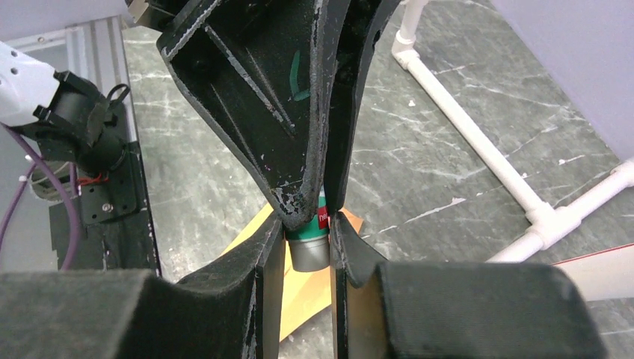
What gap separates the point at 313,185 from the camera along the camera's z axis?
12.2cm

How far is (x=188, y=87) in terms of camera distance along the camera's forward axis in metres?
0.121

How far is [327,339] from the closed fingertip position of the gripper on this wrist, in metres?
0.306

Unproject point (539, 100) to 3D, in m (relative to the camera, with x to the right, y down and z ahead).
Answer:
(0.376, -0.134, 0.558)

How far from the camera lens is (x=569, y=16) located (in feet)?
1.740

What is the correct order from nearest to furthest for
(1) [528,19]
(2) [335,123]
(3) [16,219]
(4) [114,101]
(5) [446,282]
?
(5) [446,282], (2) [335,123], (3) [16,219], (4) [114,101], (1) [528,19]

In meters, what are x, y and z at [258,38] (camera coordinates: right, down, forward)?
(-0.024, -0.052, 0.120)

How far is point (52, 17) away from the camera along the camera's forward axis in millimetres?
560

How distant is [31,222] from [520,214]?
0.688m

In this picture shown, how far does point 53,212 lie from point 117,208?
89mm

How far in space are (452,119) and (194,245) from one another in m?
0.432

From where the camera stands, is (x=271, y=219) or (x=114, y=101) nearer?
(x=271, y=219)

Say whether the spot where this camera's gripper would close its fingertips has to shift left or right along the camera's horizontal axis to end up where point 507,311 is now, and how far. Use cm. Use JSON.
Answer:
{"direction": "right", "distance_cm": 2.3}

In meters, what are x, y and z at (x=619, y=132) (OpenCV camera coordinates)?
(0.468, -0.073, 0.507)

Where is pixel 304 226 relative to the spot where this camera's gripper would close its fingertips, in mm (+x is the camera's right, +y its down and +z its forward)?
(-2, 1, -18)

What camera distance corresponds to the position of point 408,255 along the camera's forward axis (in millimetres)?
441

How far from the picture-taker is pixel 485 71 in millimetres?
579

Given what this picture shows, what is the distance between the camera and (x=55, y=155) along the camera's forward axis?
0.383 metres

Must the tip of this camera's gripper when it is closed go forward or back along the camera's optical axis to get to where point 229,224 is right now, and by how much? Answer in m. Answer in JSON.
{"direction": "forward", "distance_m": 0.301}

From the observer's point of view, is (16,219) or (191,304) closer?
(191,304)

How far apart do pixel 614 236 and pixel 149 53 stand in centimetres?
79.5

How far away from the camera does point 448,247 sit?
447mm

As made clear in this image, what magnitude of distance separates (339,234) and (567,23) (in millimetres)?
649

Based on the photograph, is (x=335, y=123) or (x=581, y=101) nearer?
(x=335, y=123)

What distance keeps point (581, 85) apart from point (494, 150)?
0.219 meters

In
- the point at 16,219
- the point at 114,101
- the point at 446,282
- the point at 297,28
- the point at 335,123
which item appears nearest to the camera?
the point at 446,282

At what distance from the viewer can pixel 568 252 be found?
45.1 centimetres
